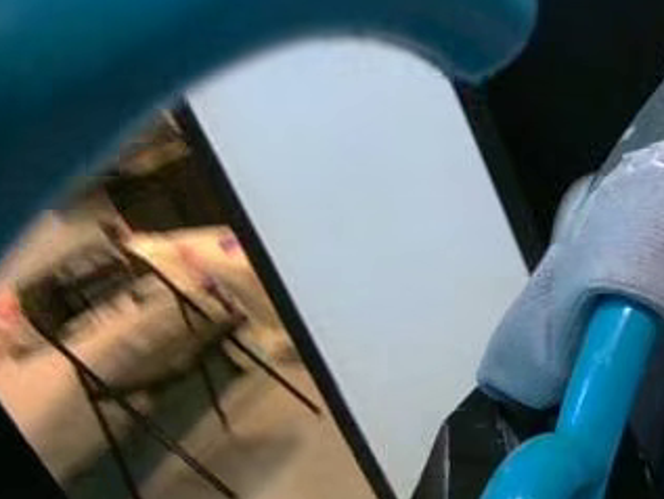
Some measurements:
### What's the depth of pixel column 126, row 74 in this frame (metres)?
About 0.078 m

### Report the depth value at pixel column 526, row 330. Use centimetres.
About 8.3 cm

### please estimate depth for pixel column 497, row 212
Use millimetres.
About 959 mm

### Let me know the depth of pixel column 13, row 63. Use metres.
About 0.072 m

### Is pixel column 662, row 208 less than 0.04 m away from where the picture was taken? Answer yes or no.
No

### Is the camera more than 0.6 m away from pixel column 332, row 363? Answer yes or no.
Yes

